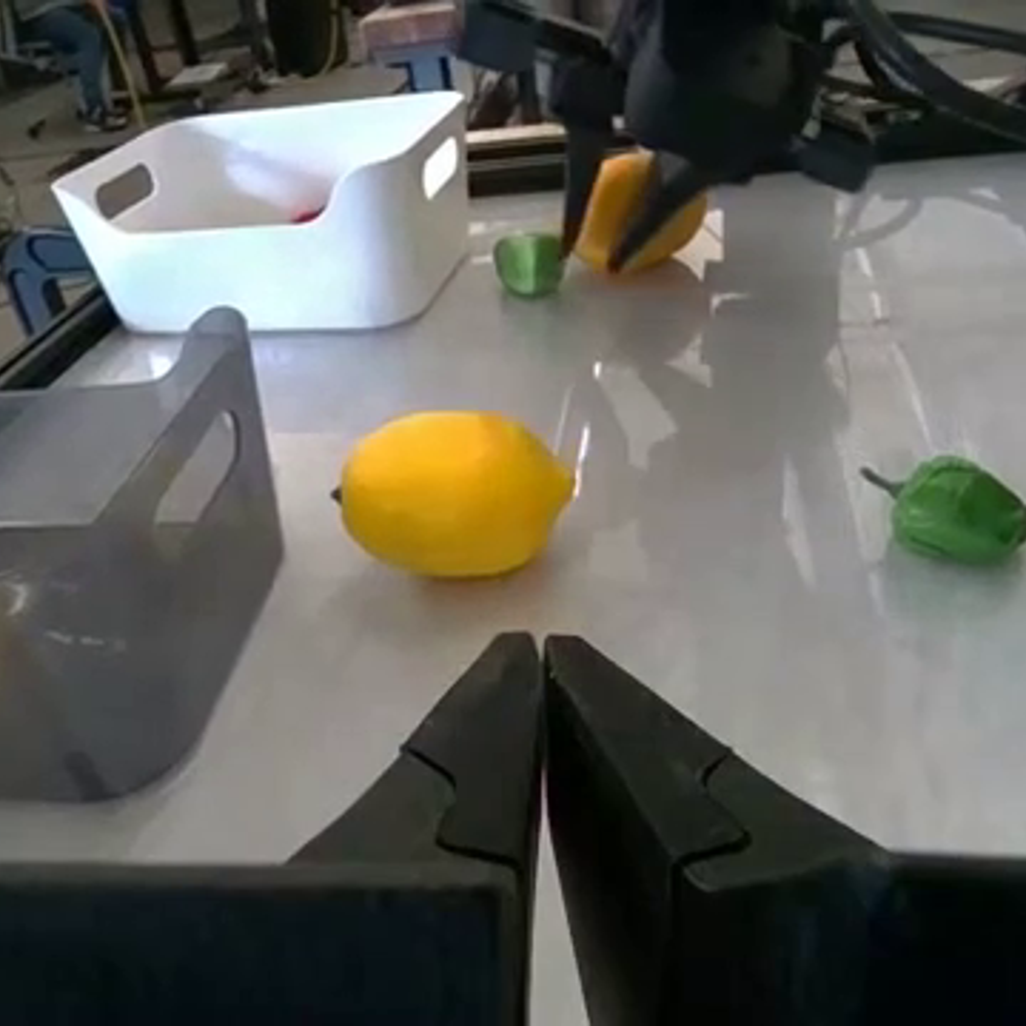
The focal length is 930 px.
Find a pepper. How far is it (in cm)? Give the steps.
Pixel: (959, 511)
Opposite edges: (946, 457), (946, 557)
Span in the image = 557 - 457 = 100 px
Real span ≈ 2.8 cm
Distance from the camera = focal length × real span / span in the image = 930 × 2.8 / 100 = 26.0 cm
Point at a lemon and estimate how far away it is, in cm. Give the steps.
Pixel: (460, 485)
Opposite edges: (340, 494), (571, 494)
Span in the image = 571 - 340 = 231 px
Real span ≈ 7.0 cm
Distance from the camera = focal length × real span / span in the image = 930 × 7.0 / 231 = 28.2 cm
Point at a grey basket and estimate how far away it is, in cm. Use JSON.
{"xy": [9, 685], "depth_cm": 21.4}
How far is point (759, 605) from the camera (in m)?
0.26
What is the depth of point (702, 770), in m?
0.07
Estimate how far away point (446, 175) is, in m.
0.48
